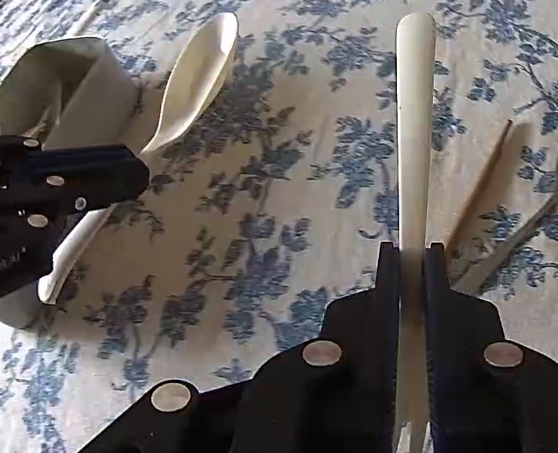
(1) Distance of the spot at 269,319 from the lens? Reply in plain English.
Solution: Measured from the camera, the spot at 269,319 is 237 millimetres away.
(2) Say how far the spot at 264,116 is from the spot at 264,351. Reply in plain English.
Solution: A string stretched from the spot at 264,116 to the spot at 264,351 would measure 148 millimetres.
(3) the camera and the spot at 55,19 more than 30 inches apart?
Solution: no
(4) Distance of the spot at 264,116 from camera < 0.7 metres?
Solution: yes
